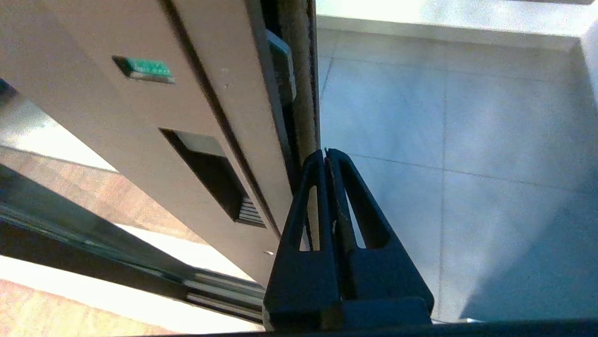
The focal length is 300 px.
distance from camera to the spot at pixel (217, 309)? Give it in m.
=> Approximately 1.078 m
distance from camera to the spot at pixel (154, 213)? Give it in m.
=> Approximately 1.220 m
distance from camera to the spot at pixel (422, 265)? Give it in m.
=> Approximately 1.094 m
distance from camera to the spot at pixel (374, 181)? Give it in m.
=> Approximately 1.270 m
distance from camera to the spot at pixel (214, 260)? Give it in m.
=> Approximately 1.103 m
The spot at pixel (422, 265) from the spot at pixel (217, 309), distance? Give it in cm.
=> Approximately 77.0 cm
